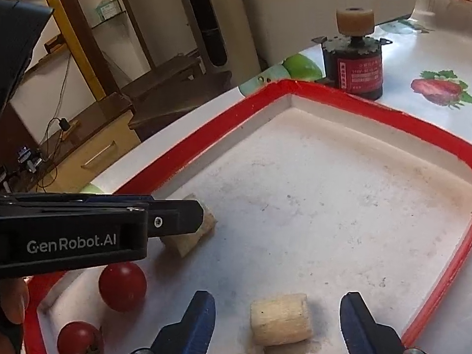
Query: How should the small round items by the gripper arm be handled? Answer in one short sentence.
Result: Grip them gently so they don't get squashed.
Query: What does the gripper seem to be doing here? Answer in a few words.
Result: Picking up items from a tray
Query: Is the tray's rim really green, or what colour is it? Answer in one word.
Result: Red
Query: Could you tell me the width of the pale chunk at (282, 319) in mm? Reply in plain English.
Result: It's about 28mm across.
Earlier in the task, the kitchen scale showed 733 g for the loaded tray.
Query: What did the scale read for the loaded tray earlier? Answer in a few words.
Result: 733 g
